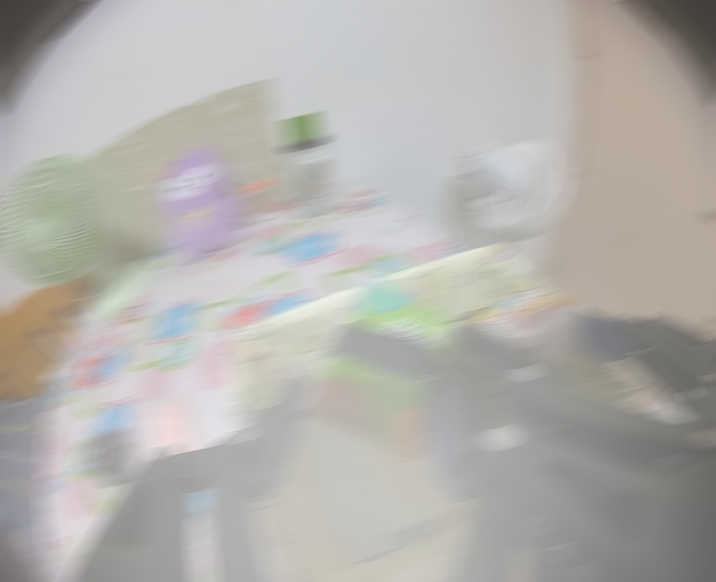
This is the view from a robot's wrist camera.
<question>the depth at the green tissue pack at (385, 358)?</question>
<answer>About 11.2 centimeters.</answer>
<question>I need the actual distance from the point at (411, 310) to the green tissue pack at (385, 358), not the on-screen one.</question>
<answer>Best guess: 2.8 centimeters.</answer>
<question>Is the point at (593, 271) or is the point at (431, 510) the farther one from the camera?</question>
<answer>The farther one is the point at (593, 271).</answer>
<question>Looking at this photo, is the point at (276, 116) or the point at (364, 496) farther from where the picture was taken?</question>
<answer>The point at (276, 116) is further away.</answer>
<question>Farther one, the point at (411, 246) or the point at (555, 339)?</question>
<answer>I'd go with the point at (411, 246).</answer>
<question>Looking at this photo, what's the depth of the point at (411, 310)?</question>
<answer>Approximately 12.7 centimeters.</answer>
